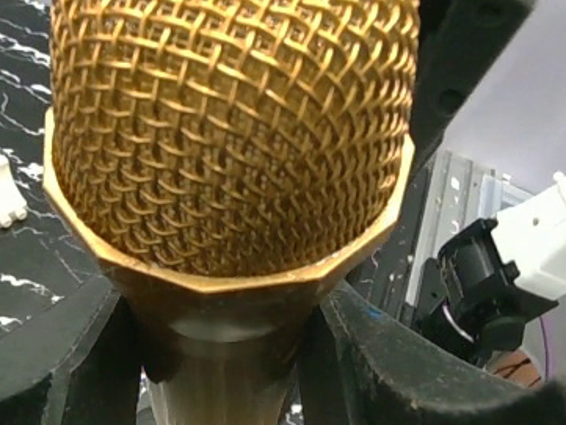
Camera-to-spot at [353, 323] range? (in cm) Number only. 9.7
How much greater is the camera distance to the spot at [552, 170] than to the spot at [295, 257]? (in cm) Number only. 71.0
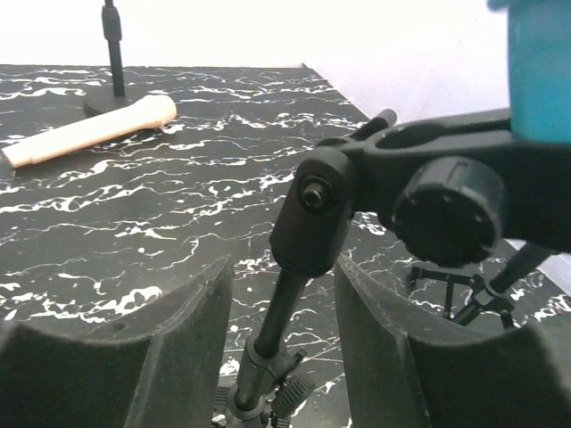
Camera-to-spot at [453, 42] range? (in cm) Number only. 56.2
How much greater is the camera distance to the spot at [379, 63] than to the spot at [122, 148]? (in cm) Number only. 20.4
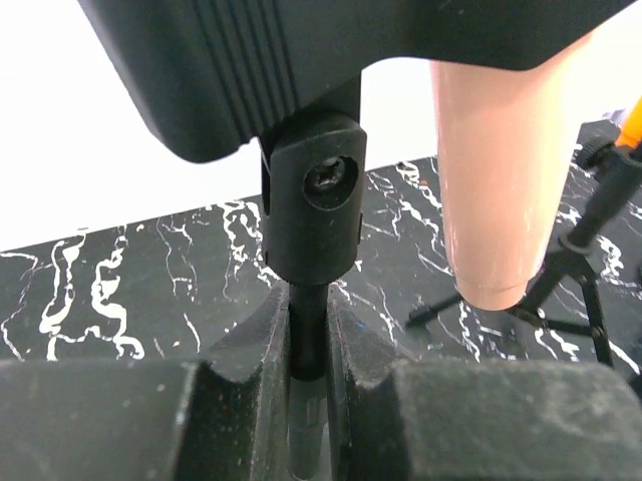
Camera-to-spot at [43, 388] range? (in cm) Number only. 3.2
How much greater is the camera distance to the spot at [159, 251] than to the spot at [24, 49]? (in cm) Number only. 9.5
